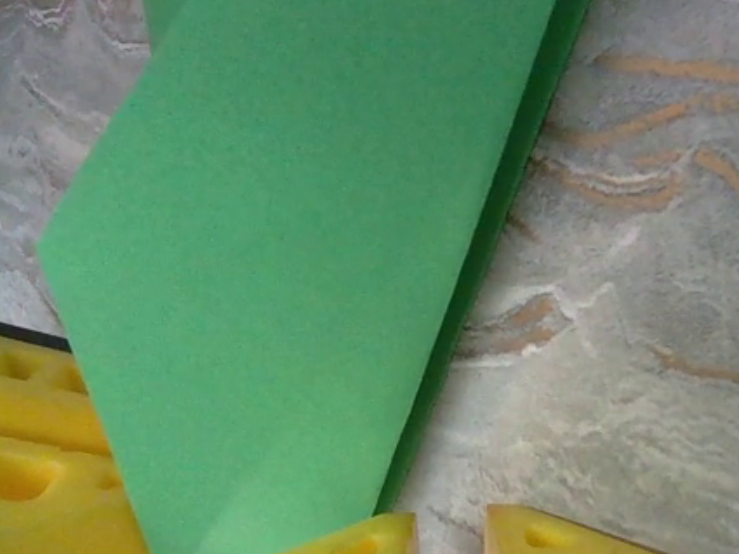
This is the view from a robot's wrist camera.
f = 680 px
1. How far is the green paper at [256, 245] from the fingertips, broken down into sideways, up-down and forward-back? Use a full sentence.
For the tool tip to get to the green paper at [256, 245], move it 1.1 inches to the left, 1.4 inches up and 0.8 inches forward.
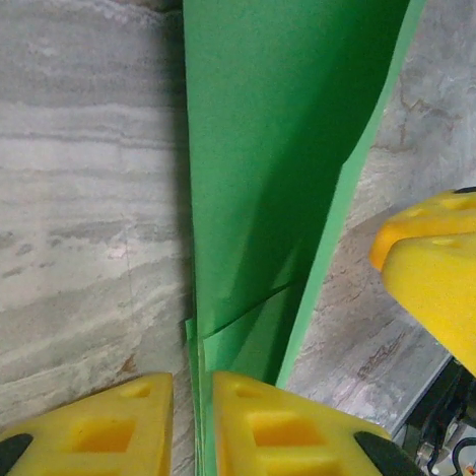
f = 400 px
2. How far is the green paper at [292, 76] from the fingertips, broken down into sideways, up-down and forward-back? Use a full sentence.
For the tool tip to get to the green paper at [292, 76], move it 0.9 inches to the right, 2.6 inches up and 1.2 inches forward.
